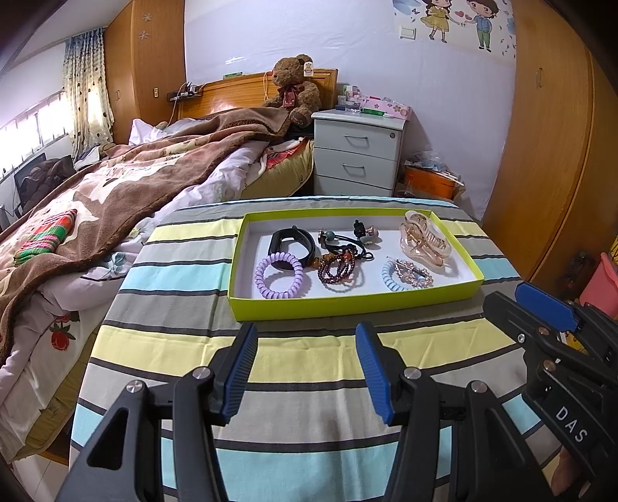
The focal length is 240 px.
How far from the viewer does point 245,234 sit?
0.295 meters

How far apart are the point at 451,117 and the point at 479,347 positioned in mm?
1374

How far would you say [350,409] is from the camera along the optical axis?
160mm

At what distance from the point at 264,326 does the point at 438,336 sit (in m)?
0.173

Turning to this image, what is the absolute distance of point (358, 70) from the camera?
1.022 m

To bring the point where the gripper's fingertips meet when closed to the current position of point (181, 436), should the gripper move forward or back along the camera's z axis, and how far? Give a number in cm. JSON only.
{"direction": "back", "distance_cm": 8.4}

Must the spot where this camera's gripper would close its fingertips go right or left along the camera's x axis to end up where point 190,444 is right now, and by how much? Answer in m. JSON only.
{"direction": "left", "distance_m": 0.031}

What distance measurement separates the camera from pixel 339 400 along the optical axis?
6.54 inches

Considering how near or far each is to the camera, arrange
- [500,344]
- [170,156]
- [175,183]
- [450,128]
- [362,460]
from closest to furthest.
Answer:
[362,460]
[500,344]
[175,183]
[170,156]
[450,128]

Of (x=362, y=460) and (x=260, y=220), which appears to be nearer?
(x=362, y=460)

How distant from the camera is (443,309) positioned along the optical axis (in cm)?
22.9

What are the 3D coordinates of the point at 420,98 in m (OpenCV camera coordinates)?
(0.653, -0.948, 0.983)

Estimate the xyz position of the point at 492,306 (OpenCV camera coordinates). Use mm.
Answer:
(110, 24, 107)

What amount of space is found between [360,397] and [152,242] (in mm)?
354

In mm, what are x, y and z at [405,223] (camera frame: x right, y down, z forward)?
(138, -59, 305)

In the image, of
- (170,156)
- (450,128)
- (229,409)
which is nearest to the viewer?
(229,409)

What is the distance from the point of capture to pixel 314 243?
11.09 inches

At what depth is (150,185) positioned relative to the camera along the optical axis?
1.943 ft

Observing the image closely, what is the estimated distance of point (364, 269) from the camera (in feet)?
0.896

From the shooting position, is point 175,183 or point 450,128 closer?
point 175,183

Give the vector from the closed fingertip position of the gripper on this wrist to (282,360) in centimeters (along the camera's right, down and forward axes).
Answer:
(-1.9, 4.7, 6.2)

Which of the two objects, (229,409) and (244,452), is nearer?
(229,409)

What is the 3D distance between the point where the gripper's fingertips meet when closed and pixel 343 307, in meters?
0.093

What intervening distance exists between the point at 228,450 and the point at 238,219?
0.312 meters

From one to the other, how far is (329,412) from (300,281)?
0.130 meters

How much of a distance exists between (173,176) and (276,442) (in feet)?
2.782

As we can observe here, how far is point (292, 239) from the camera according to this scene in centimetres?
31.4
